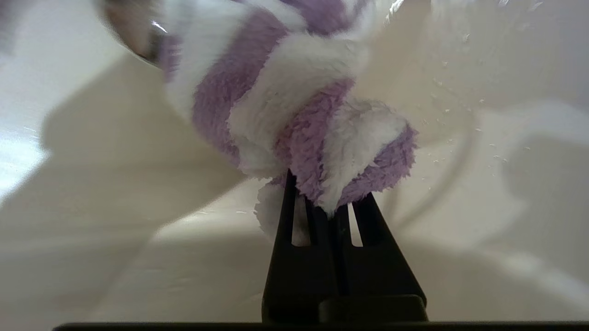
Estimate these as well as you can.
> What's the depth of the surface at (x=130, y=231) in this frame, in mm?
226
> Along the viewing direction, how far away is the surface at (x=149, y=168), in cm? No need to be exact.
21
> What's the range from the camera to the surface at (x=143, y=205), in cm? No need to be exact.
22
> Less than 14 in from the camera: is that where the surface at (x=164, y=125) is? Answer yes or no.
yes
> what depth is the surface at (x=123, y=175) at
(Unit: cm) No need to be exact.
21
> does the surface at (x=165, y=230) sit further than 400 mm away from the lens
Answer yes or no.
no
